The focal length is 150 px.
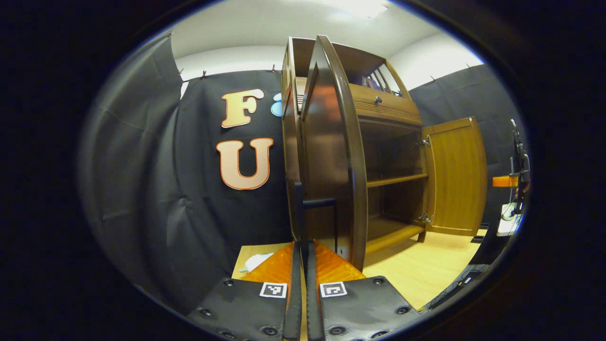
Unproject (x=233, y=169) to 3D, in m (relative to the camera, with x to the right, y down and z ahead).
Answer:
(-0.383, -0.021, 0.791)

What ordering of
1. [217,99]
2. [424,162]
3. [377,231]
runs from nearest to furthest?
[424,162]
[377,231]
[217,99]

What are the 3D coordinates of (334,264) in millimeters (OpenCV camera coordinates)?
(22, 73, 86)

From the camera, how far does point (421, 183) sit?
522 mm

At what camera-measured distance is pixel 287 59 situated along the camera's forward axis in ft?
1.429

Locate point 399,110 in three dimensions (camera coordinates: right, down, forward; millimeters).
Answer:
(383, -277, 454)

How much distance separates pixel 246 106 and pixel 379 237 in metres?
1.059

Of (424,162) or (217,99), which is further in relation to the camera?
(217,99)

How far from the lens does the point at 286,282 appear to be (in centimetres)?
6.7

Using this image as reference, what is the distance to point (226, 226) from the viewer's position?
0.788 metres

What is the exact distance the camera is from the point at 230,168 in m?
0.788

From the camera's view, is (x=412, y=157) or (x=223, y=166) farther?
(x=223, y=166)

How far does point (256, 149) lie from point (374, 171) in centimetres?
68.3

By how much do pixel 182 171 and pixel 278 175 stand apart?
22.80 inches

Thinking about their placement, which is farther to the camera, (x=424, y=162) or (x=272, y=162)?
(x=272, y=162)

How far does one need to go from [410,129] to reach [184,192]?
117.5cm

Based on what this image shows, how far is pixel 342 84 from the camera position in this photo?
0.119 m

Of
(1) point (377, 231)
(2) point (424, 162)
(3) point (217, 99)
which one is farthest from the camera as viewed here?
(3) point (217, 99)

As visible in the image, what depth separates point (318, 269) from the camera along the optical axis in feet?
0.267

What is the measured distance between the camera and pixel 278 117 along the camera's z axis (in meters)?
0.831

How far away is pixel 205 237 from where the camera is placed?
2.289 feet

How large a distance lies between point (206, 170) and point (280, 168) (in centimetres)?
45.4

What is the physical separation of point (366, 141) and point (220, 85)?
1041 mm
